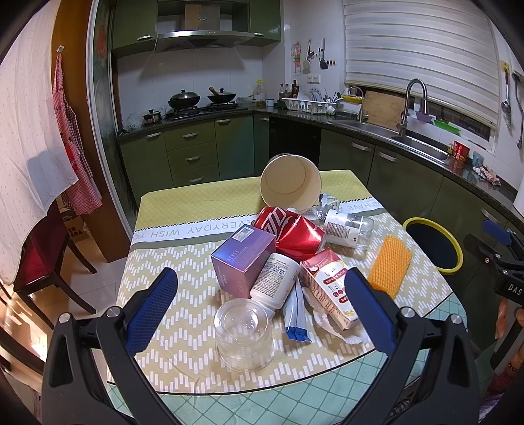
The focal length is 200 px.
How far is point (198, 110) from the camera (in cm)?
170.0
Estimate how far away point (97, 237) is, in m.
1.07
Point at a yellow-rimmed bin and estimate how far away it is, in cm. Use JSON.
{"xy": [432, 233], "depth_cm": 46.5}
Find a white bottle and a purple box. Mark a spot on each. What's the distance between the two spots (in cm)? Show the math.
White bottle: pixel (275, 280), depth ≈ 24.9 cm
Purple box: pixel (239, 260), depth ≈ 24.0 cm
Offset in the image plane ≈ 5.4 cm
Depth offset = 24.9 − 24.0 = 0.9 cm
Distance = √(offset in the image plane² + depth offset²) = √(5.4² + 0.9²) = 5.5 cm
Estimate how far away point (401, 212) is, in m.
0.86
